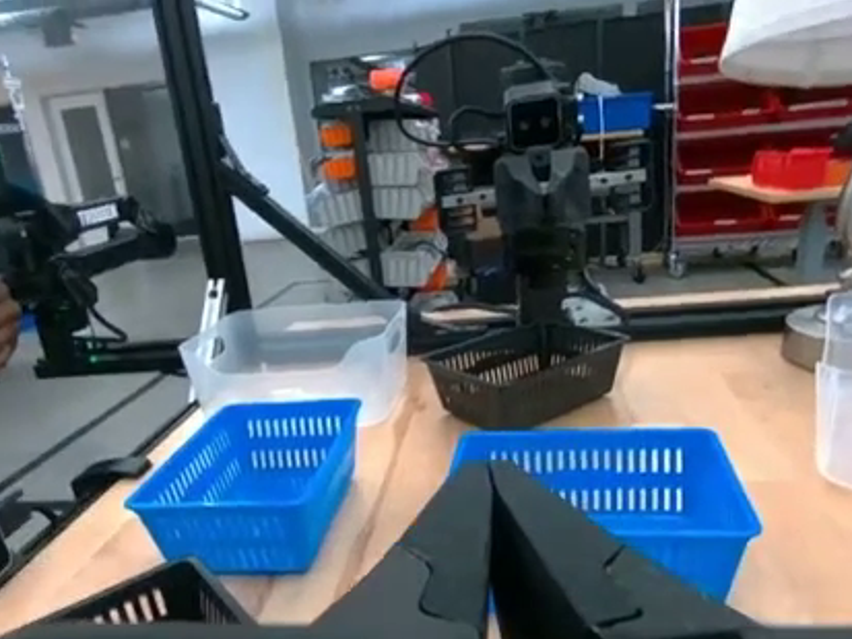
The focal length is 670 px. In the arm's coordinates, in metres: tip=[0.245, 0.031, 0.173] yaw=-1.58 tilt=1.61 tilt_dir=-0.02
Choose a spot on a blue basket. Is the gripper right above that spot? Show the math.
Blue basket: pixel (207, 520)
Spot straight below the gripper: below the image
Error right in the image ≈ -0.144 m
Error up in the image ≈ 0.229 m
Image right, in the arm's axes = (cos(yaw), sin(yaw)) = (cos(-1.58), sin(-1.58)) = (-0.009, -1.000)
Image up, in the arm's axes = (-sin(yaw), cos(yaw)) = (1.000, -0.009)
Move = error right × image right + error up × image up = -0.144 × (-0.009, -1.000) + 0.229 × (1.000, -0.009) = (0.230, 0.142) m
New position = tip + move = (0.245, 0.031) + (0.230, 0.142) = (0.475, 0.173) m
Length of the move = √(0.230² + 0.142²) = 0.270 m
Lined up (within 0.02 m)? 0.270 ≥ 0.02, so no
